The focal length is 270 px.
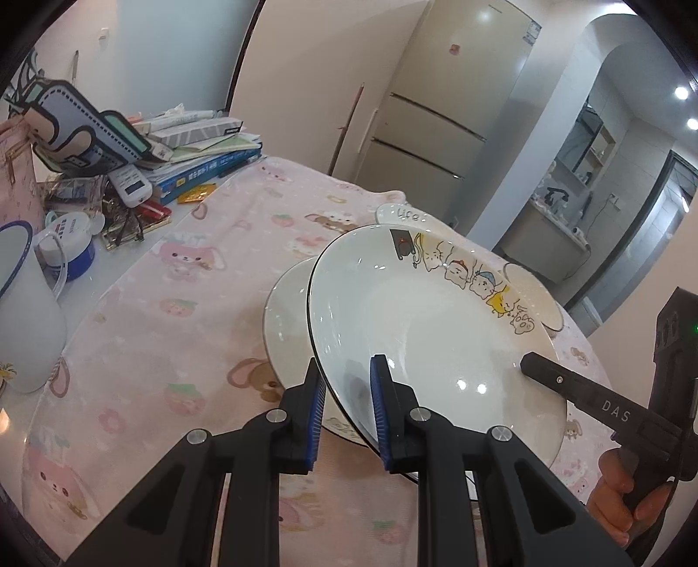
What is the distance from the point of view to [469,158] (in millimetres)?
1109

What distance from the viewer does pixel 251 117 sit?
137.9cm

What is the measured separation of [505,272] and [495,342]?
136mm

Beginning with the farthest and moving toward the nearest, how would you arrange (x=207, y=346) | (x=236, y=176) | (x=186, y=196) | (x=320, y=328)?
1. (x=236, y=176)
2. (x=186, y=196)
3. (x=207, y=346)
4. (x=320, y=328)

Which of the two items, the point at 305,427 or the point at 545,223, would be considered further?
the point at 545,223

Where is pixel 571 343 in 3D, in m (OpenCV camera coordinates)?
(0.501, 0.111, 0.441)

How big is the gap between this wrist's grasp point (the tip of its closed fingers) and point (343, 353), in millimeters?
6

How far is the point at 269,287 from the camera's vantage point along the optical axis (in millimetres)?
258

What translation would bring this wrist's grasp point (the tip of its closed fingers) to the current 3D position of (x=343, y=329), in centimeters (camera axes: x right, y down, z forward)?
(-0.3, -1.6, 1.2)

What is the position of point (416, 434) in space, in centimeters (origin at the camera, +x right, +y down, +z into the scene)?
(2.0, 4.2, 7.1)

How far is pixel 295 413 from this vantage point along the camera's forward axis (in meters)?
0.080

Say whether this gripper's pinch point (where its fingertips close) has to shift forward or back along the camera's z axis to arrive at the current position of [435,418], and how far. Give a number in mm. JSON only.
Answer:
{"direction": "back", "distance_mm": 57}

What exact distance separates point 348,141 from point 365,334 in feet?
4.811

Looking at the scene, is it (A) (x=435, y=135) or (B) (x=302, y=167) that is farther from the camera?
(A) (x=435, y=135)

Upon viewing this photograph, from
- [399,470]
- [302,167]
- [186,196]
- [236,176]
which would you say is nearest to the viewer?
[399,470]

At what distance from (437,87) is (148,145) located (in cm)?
117.6

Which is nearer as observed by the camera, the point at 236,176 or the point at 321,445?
the point at 321,445

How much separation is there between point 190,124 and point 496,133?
1.742 m

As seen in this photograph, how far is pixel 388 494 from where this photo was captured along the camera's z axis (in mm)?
157

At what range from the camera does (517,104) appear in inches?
43.46

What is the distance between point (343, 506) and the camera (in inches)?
5.62

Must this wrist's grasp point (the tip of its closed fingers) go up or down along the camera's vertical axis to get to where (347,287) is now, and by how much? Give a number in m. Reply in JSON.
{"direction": "up", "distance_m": 0.039}

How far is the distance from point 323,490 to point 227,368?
0.378 ft

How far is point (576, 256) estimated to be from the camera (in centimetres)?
151.4

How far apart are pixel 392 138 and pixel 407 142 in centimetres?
7.1

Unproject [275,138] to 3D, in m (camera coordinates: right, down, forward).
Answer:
(-0.480, -1.016, 1.492)

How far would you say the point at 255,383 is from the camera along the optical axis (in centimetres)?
18.6
